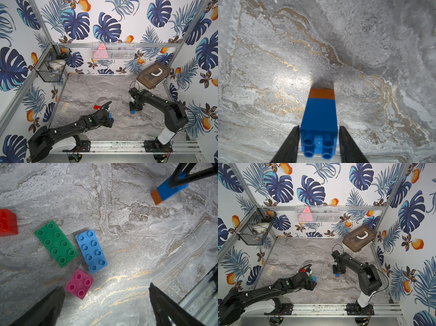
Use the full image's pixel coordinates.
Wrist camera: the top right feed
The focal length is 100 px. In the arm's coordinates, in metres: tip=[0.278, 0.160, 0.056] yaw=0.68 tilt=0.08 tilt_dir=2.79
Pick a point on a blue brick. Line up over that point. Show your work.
Blue brick: pixel (318, 119)
Where the gripper would land: (320, 132)
Error right in the image: about -0.001 m
Error up in the image: about 0.013 m
Image right, in the arm's axes = (cos(yaw), sin(yaw)) = (cos(0.68), sin(0.68)) = (0.778, 0.629)
Image up, in the arm's axes = (-sin(yaw), cos(yaw)) = (-0.629, 0.778)
Move = error right * image right + error up * image up = -0.001 * (0.778, 0.629) + 0.013 * (-0.629, 0.778) = (-0.009, 0.009) m
Target = tip + move = (0.278, 0.160) + (-0.009, 0.009) = (0.269, 0.169) m
Distance to move = sqrt((-0.009)^2 + 0.009^2) = 0.013 m
Lined up already (within 0.02 m)? 0.013 < 0.02, so yes
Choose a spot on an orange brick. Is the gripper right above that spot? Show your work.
Orange brick: pixel (321, 93)
Where the gripper would land: (320, 132)
Error right in the image: about -0.001 m
Error up in the image: about 0.015 m
Image right, in the arm's axes = (cos(yaw), sin(yaw)) = (cos(0.68), sin(0.68)) = (0.778, 0.629)
Image up, in the arm's axes = (-sin(yaw), cos(yaw)) = (-0.629, 0.778)
Move = error right * image right + error up * image up = -0.001 * (0.778, 0.629) + 0.015 * (-0.629, 0.778) = (-0.010, 0.011) m
Target = tip + move = (0.278, 0.160) + (-0.010, 0.011) = (0.268, 0.171) m
Distance to move = sqrt((-0.010)^2 + 0.011^2) = 0.015 m
Lined up (within 0.02 m)? 0.015 < 0.02, so yes
